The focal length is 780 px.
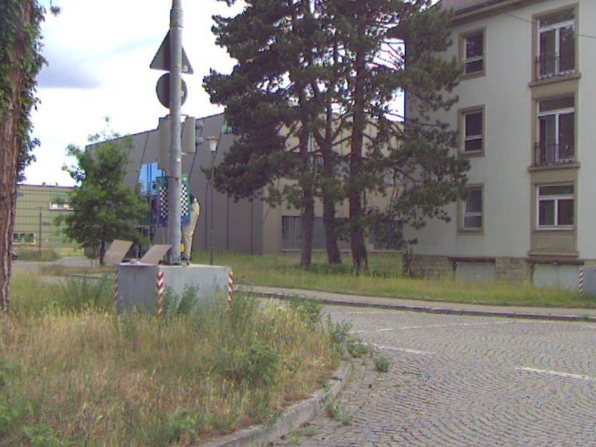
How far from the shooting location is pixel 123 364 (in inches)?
312

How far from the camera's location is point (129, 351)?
855 centimetres

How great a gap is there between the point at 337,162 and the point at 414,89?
14.1ft

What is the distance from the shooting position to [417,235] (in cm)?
3946

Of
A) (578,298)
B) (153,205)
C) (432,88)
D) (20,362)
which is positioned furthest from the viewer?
(432,88)

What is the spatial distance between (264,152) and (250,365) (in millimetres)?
25553

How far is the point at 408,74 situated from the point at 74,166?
18414mm

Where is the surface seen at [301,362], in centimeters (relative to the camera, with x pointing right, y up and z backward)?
(3, -148, -861)

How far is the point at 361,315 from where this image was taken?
15.6 metres

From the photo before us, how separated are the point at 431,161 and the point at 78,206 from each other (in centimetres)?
1741

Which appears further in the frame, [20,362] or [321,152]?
[321,152]

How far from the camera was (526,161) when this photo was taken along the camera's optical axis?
114 ft

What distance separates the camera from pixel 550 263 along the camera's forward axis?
34.4m

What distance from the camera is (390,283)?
23676mm

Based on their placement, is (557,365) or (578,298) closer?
(557,365)

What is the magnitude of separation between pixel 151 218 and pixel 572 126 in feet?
81.7

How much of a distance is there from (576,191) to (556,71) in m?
4.91

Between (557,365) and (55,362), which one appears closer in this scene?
(55,362)

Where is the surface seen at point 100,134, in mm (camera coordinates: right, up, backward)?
(-10577, 4558, -40771)

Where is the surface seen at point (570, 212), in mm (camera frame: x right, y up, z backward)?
(11010, 403, -33268)

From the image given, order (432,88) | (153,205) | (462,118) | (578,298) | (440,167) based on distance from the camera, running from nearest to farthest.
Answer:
(153,205) < (578,298) < (440,167) < (432,88) < (462,118)

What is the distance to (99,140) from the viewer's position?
1599 inches

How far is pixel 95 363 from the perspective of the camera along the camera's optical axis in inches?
300
